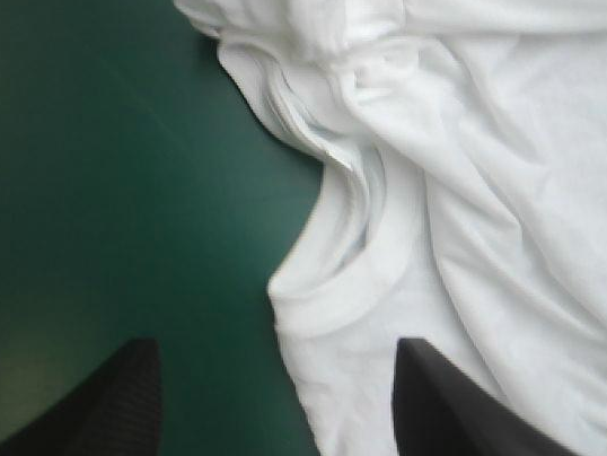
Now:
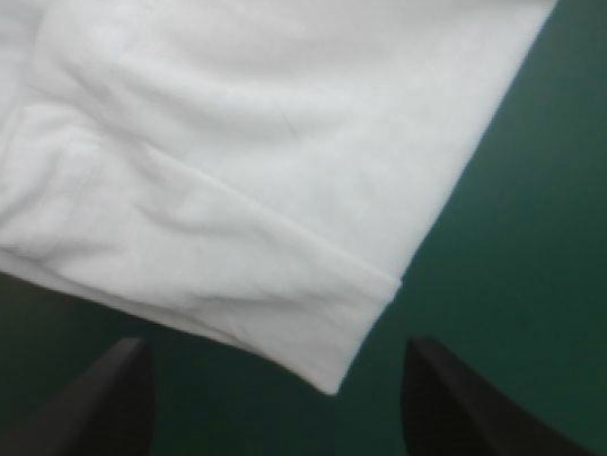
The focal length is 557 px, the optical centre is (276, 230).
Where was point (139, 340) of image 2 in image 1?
on the gripper
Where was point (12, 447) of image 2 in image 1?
on the gripper
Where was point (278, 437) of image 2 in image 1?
out of view
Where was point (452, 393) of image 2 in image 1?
on the gripper
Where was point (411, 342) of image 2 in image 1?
on the gripper
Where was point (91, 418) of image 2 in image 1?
on the gripper
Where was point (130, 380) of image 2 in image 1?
on the gripper
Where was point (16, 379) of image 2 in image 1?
out of view
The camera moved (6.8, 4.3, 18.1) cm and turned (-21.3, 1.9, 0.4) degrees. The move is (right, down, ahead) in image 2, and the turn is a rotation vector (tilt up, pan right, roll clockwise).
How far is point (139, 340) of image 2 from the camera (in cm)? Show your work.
Match in image 1: it moves with the camera, so can't triangulate
Estimated depth ≈ 11.5 cm
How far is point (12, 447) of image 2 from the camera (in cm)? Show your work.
Match in image 1: it moves with the camera, so can't triangulate
Estimated depth ≈ 7.7 cm
